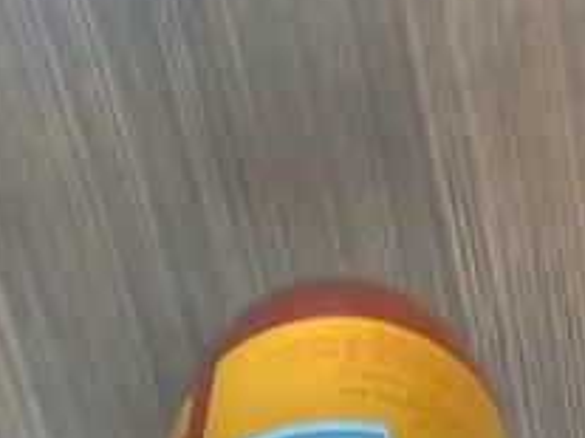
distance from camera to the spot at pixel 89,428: 26.8 cm
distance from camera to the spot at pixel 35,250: 25.8 cm
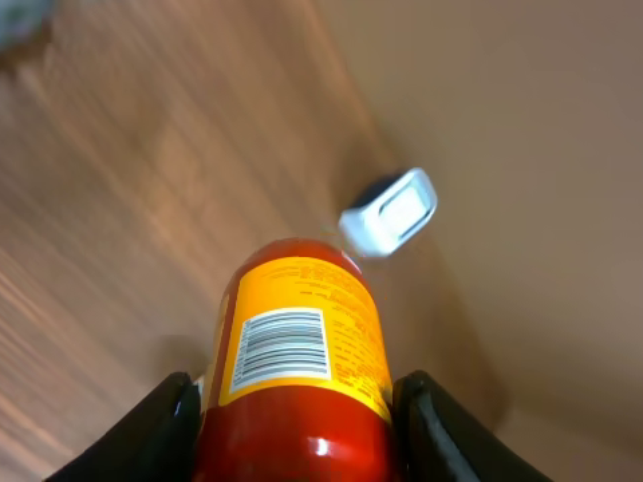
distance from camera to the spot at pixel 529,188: 62.1 cm
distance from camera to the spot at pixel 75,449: 45.6 cm
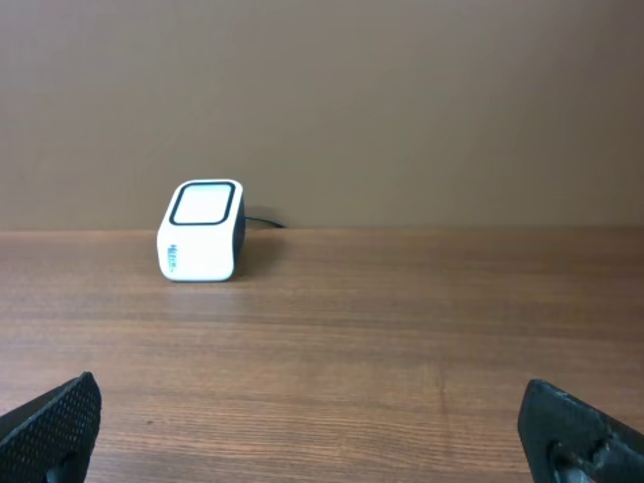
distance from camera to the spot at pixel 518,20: 51.4 cm
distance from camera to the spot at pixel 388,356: 38.5 cm
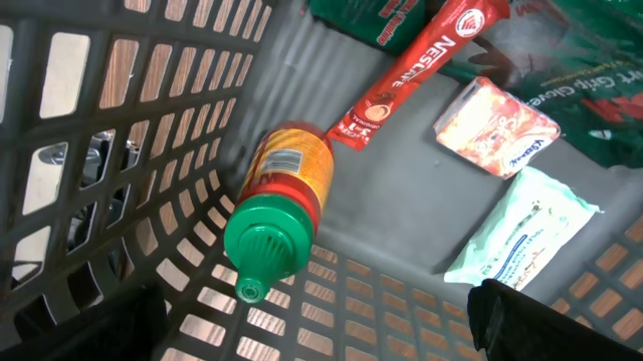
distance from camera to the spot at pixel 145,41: 11.8 cm
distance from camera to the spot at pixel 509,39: 18.9 cm
